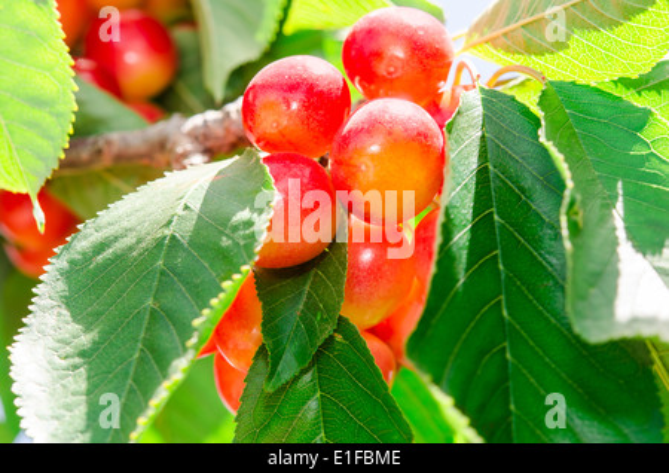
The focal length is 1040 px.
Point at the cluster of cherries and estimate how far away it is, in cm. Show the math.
Location: (350, 171)
Edge pixels: (234, 409), (397, 8)
Apparent span = sqrt((397 - 234)^2 + (409 - 8)^2) = 433 px
Physical span: about 7.8 cm
Distance = focal length * physical span / apparent span = 1040 * 7.8 / 433 = 18.7 cm
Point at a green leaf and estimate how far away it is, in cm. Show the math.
Location: (519, 298)
Edge pixels: (463, 95), (564, 441)
Apparent span = sqrt((564 - 463)^2 + (441 - 95)^2) = 360 px
Physical span: about 5.5 cm
Distance = focal length * physical span / apparent span = 1040 * 5.5 / 360 = 15.9 cm
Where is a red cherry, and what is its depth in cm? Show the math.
Location: (388, 161)
Edge pixels: (376, 223), (399, 100)
Apparent span = sqrt((399 - 376)^2 + (223 - 100)^2) = 125 px
Physical span: about 2.1 cm
Distance = focal length * physical span / apparent span = 1040 * 2.1 / 125 = 17.5 cm
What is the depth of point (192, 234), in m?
0.17
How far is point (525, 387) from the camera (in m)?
0.15
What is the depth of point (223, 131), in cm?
24.0
